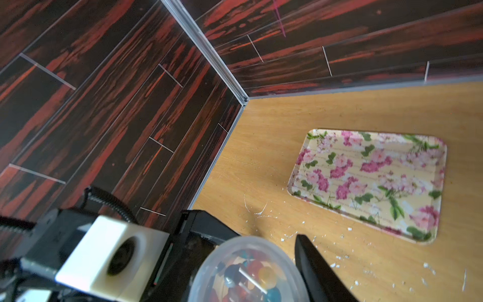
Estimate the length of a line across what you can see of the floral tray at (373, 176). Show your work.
Real span ≈ 21.2 cm
Edges: (361, 221), (371, 132)
Apparent span = √((371 − 361)² + (221 − 132)²) = 90 px
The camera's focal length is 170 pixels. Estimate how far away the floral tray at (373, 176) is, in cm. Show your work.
Depth = focal length × real span / apparent span = 170 × 21.2 / 90 = 40.0 cm
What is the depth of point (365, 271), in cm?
32.8
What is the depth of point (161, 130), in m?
0.660
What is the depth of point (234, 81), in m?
0.833
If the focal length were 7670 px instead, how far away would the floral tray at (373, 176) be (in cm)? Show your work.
Depth = focal length × real span / apparent span = 7670 × 21.2 / 90 = 1806.7 cm
